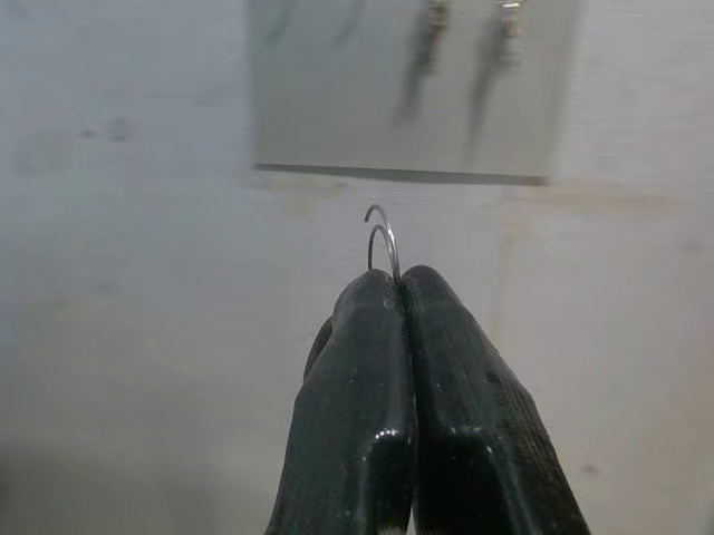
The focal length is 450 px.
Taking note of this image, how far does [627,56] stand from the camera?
1.259 ft

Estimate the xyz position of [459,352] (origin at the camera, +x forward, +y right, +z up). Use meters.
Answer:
(0.066, 0.015, -0.013)

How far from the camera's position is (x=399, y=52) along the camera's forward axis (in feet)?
1.31

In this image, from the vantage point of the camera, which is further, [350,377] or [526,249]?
[526,249]

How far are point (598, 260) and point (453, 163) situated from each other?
0.18 m

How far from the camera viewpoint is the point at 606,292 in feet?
1.55

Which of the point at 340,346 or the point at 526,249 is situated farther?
the point at 526,249

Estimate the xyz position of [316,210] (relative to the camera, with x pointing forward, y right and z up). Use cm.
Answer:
(47.7, -4.1, 5.4)

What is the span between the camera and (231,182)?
478 millimetres

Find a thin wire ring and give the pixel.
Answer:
[382, 239]

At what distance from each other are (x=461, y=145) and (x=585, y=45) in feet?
0.42

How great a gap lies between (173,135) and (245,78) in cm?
10.0

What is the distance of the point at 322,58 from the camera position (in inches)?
16.25

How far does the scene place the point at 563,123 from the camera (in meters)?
0.41

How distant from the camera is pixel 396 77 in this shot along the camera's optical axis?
409 millimetres

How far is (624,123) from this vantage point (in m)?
0.41

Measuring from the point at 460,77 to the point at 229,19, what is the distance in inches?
8.43

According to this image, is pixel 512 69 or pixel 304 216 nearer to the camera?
pixel 512 69
